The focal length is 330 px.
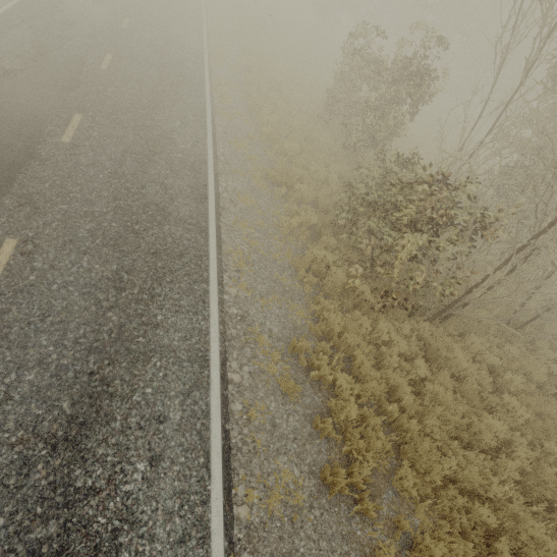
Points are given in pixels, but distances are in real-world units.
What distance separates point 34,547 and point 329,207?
1004 centimetres

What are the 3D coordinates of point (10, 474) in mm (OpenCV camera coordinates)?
(-3164, 2312, 3731)

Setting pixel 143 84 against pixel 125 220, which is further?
pixel 143 84

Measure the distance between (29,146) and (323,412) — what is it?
8666 millimetres

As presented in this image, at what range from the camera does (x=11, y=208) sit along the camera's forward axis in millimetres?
6107

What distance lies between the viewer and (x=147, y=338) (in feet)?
18.0

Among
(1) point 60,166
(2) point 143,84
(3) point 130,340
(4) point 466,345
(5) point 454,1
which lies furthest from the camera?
(5) point 454,1

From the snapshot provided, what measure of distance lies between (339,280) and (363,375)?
7.65 feet

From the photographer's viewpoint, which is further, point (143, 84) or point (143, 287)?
point (143, 84)

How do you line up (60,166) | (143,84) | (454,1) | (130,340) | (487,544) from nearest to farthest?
(130,340) → (487,544) → (60,166) → (143,84) → (454,1)

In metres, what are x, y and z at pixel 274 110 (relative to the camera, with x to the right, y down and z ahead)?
(-0.19, -7.31, 14.34)

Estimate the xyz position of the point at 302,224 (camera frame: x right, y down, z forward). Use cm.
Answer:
(71, -158, 963)

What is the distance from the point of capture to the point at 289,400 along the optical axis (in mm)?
5974

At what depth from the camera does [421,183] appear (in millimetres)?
7170

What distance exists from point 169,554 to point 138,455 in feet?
3.95

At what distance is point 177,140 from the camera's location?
9983 mm

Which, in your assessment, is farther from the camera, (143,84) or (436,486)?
(143,84)

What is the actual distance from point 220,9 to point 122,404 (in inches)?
1131

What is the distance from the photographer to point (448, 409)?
7.49m

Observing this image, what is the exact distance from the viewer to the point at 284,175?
421 inches

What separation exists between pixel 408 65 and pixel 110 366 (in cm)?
1310

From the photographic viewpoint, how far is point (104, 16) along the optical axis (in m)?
14.2

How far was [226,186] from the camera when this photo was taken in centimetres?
966
